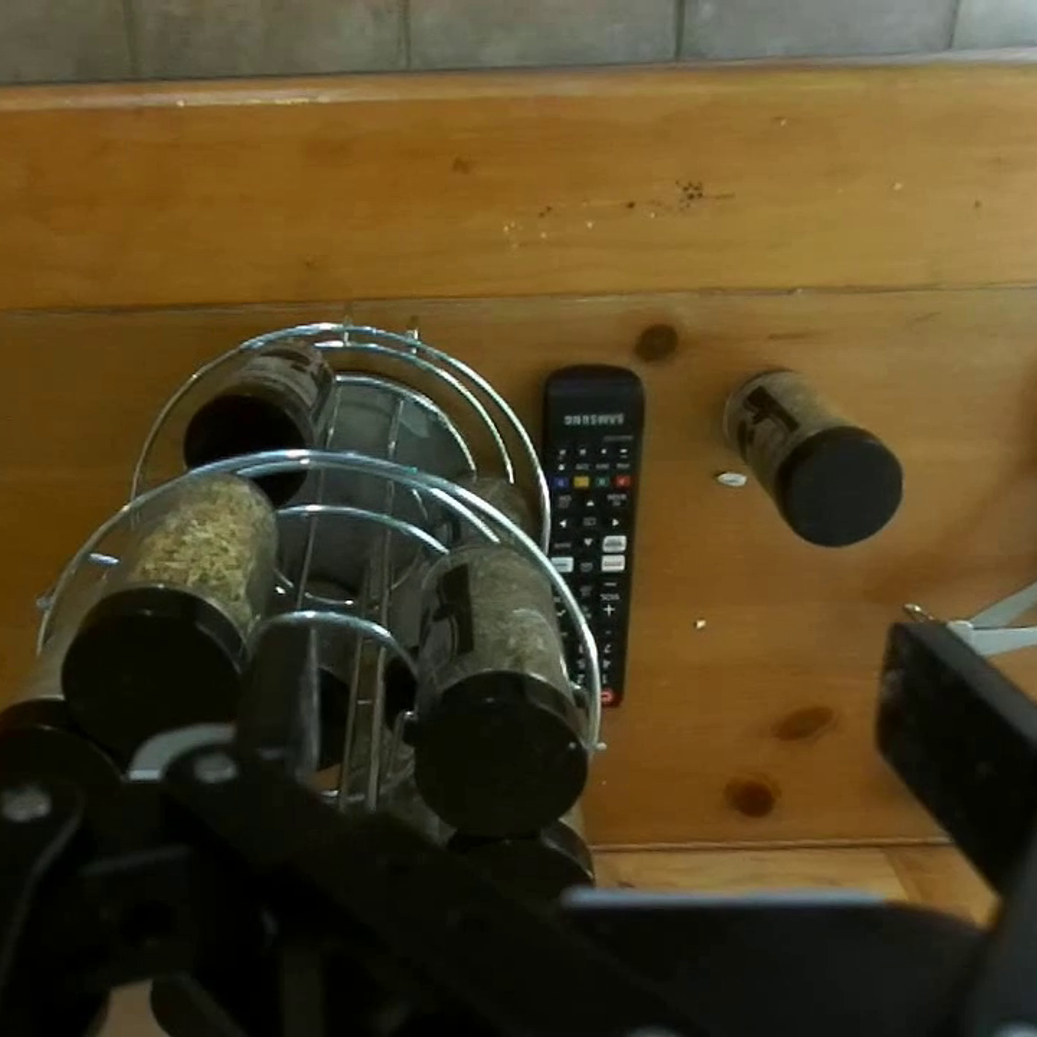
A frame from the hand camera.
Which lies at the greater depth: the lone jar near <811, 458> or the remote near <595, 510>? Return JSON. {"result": "remote"}
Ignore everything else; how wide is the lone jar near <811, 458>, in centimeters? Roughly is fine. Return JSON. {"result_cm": 4}
